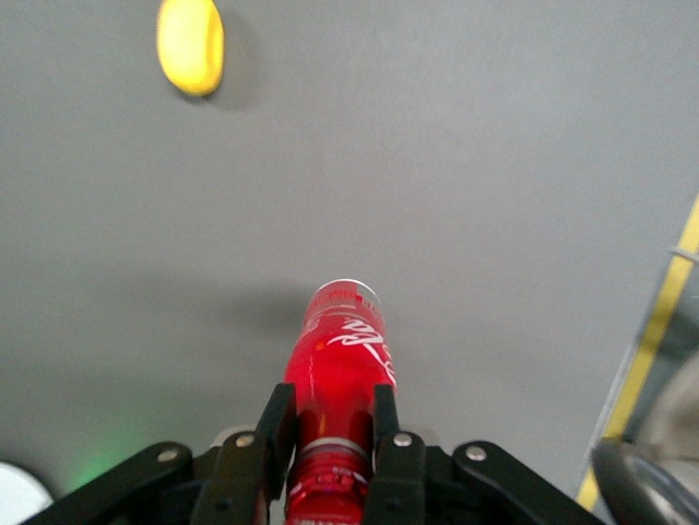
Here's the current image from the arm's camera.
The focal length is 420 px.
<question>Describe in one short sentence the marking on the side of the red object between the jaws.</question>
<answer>It has white, flowing script lettering on it.</answer>
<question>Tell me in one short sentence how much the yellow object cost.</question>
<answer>I can't tell its price from the photo.</answer>
<question>what depth is the point at [192, 350] at
Use a full sentence.</question>
<answer>The point at [192, 350] appears at a camera distance of 0.463 m.</answer>
<question>How far away does the bottle at [338, 354] sit from the point where this was shot? Use a full sentence.</question>
<answer>Seen from the camera, the bottle at [338, 354] lies at a depth of 0.172 m.</answer>
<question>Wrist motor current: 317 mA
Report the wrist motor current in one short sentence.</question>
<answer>The wrist motor current is 317 mA.</answer>
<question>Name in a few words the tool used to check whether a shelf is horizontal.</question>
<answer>A spirit level</answer>
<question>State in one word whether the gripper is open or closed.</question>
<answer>Open</answer>
<question>the depth at the point at [511, 240]? Use a full sentence.</question>
<answer>The point at [511, 240] is at a depth of 0.433 m.</answer>
<question>Of the two, the point at [374, 316] and the point at [179, 398], which is closest to the camera? Use a full sentence.</question>
<answer>Between the point at [374, 316] and the point at [179, 398], the one more in the foreground is the point at [374, 316].</answer>
